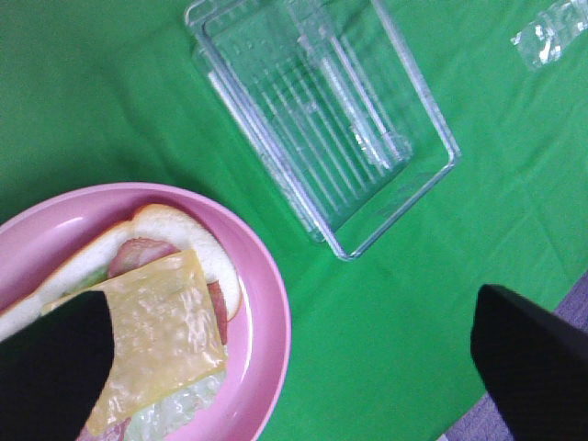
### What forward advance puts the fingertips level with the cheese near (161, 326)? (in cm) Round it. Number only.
13

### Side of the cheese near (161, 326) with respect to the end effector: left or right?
left

